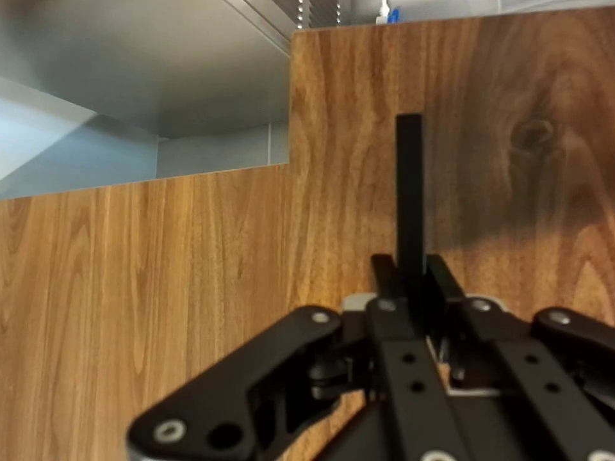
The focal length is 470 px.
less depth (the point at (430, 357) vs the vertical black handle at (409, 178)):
The point at (430, 357).
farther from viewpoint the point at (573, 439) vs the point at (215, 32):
The point at (215, 32).
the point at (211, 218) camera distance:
0.463 m.
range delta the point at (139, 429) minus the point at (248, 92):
-0.613 m.
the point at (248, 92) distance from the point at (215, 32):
0.170 m.
